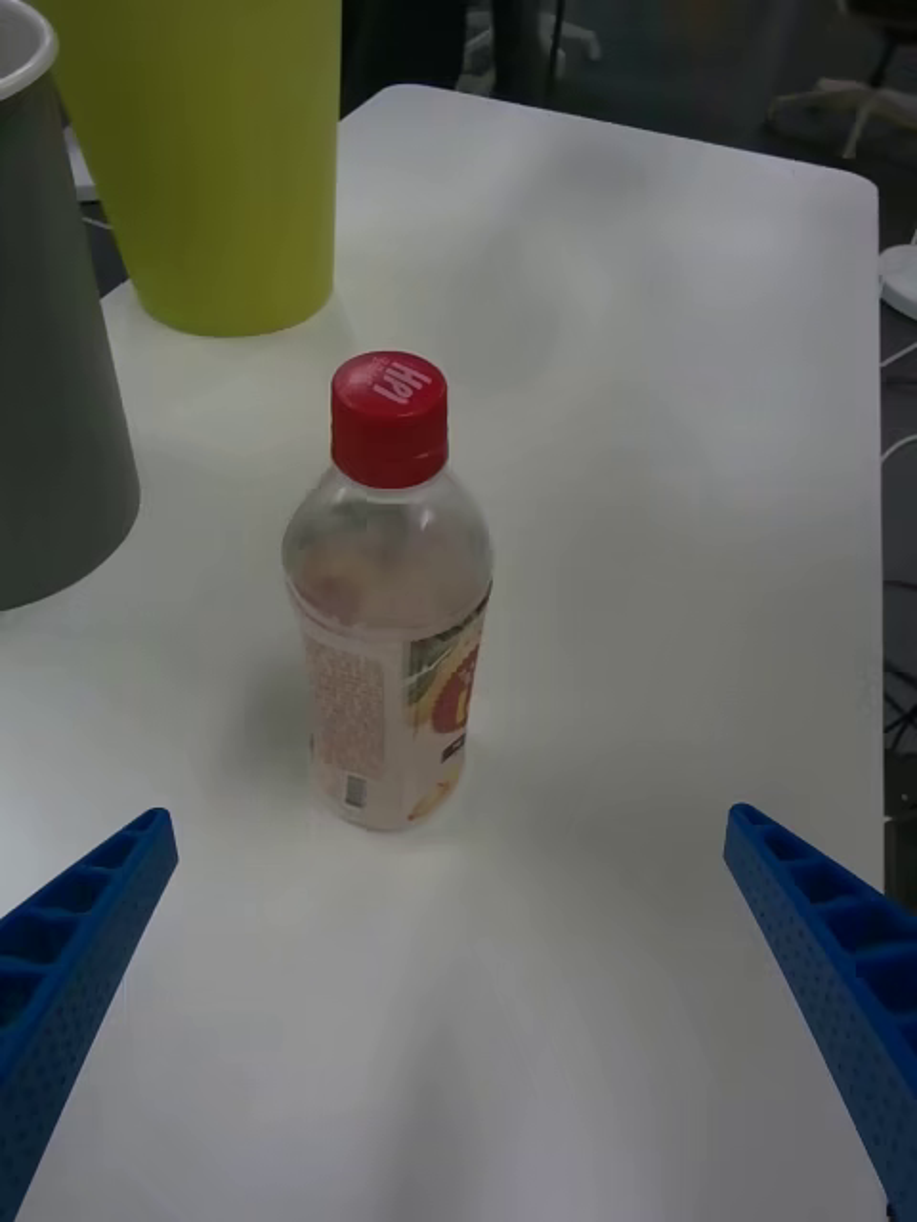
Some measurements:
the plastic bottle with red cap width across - 6.2 centimeters
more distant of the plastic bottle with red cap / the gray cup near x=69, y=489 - the gray cup
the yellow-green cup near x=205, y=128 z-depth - 45.2 centimeters
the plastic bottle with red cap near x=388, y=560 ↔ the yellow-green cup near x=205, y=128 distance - 39.0 centimeters
